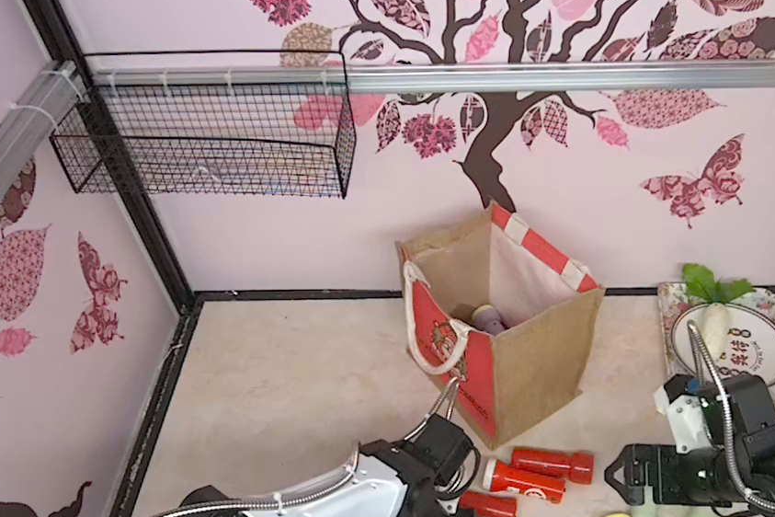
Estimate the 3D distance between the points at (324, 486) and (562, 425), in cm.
56.0
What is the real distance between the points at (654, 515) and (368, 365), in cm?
52.0
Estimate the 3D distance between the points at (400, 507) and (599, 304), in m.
0.434
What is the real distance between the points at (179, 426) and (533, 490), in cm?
57.0
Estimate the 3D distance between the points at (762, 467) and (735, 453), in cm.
3.2
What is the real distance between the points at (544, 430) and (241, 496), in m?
0.612
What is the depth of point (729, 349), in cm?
114.2
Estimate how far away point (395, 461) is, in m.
0.668
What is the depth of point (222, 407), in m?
1.073
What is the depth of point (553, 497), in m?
0.952
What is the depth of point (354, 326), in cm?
119.1
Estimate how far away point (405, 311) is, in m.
0.991
